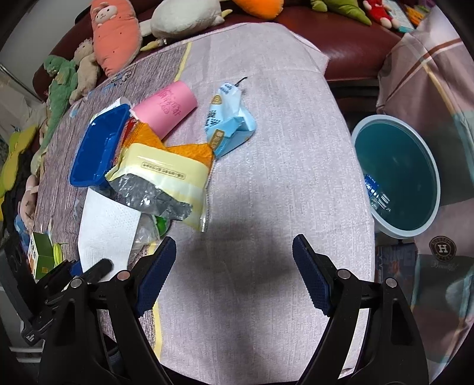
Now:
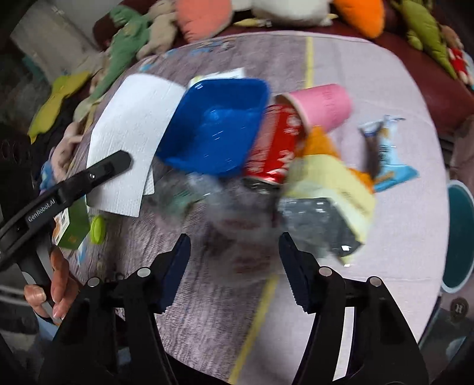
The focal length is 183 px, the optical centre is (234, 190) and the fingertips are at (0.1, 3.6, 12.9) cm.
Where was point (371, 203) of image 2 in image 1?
[192, 166]
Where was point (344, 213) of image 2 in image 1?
[152, 181]
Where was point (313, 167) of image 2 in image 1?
[126, 154]
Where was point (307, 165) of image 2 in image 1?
[124, 155]
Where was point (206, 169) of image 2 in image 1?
[90, 182]
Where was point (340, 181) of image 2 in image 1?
[142, 159]
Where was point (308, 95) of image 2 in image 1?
[149, 101]
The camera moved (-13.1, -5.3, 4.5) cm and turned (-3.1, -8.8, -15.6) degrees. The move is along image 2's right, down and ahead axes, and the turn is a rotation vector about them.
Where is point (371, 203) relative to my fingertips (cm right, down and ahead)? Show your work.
Match in image 1: (192, 166)
Lens distortion: too large to triangulate
Depth by eye: about 13.3 cm
Right of the camera: about 12.6 cm
Down from the camera: about 1.2 cm
Offset = (right, down, depth) - fingertips = (12.6, 1.2, 13.3) - (0.1, 3.6, 12.9) = (12.5, -2.4, 0.4) cm
Between the fingers? no
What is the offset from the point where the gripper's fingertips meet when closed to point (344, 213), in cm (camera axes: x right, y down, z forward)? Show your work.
Match in image 1: (152, 181)
Lens distortion: too large to triangulate
Depth by eye: about 12.7 cm
Right of the camera: about 8.9 cm
Down from the camera: about 1.9 cm
Offset = (right, down, depth) - fingertips = (8.9, 1.9, 12.7) - (0.1, 3.6, 12.9) = (8.8, -1.7, -0.2) cm
Between the fingers? no
